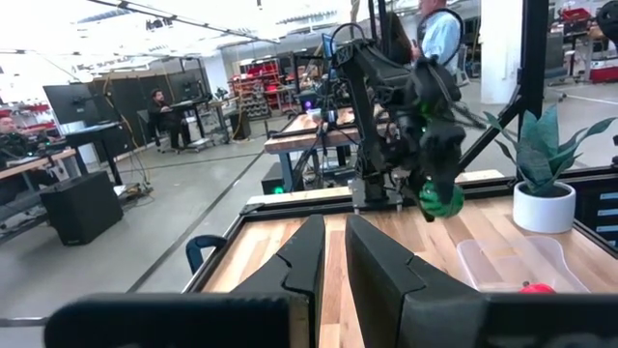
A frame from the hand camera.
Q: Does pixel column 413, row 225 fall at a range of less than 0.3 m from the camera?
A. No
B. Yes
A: A. No
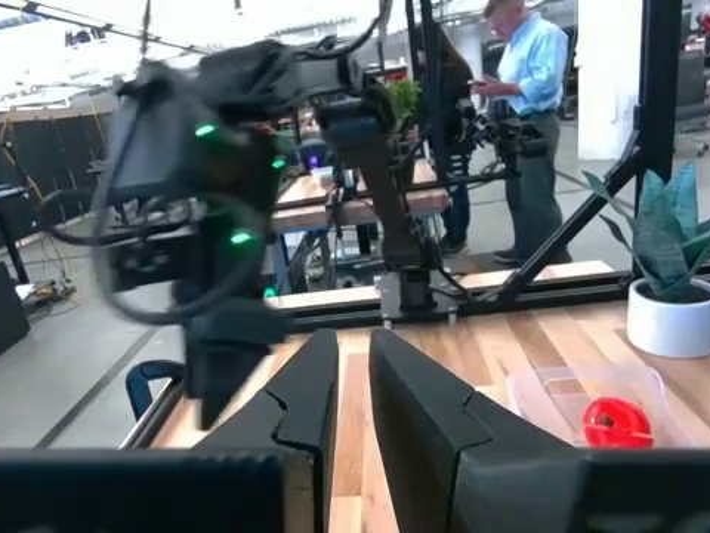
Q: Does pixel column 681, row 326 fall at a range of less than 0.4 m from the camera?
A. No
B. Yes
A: A. No
